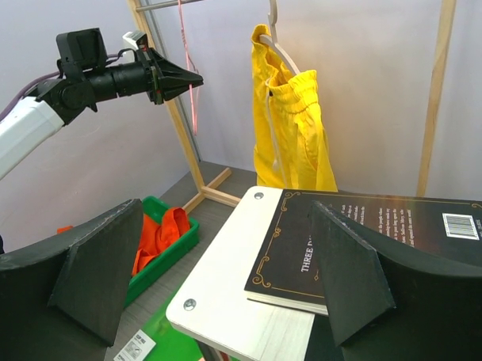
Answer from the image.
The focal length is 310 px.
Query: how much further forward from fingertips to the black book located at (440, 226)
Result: ~5.9 cm.
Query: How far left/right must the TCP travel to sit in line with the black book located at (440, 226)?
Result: Right by 19.5 cm.
